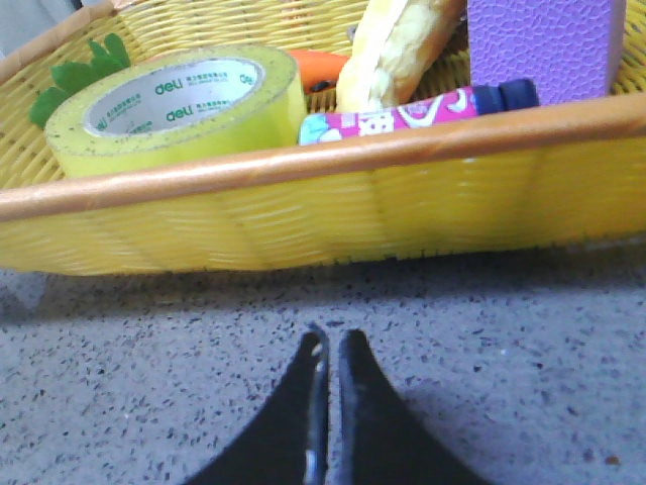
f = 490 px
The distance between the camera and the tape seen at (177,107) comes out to 10.3in.
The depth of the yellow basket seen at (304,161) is 4.9in.
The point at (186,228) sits 6.3in from the camera.
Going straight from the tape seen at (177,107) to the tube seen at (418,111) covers 5.8in.
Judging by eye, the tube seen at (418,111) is 6.6in from the camera.
